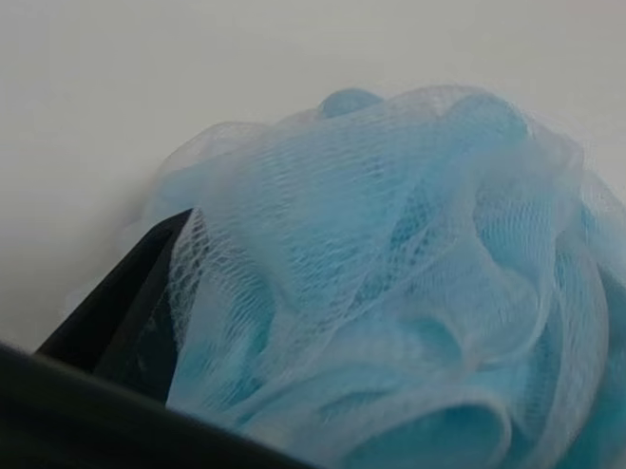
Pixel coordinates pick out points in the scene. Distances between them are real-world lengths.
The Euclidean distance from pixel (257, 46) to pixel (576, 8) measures 12.1 centimeters.
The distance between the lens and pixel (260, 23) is 23.7 centimeters.
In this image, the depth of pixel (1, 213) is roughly 24.1 centimeters.
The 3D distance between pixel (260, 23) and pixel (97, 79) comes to 6.6 centimeters.
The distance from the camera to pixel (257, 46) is 23.6 centimeters.
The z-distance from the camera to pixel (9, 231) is 23.9 centimeters.
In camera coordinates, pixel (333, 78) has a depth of 23.0 centimeters.
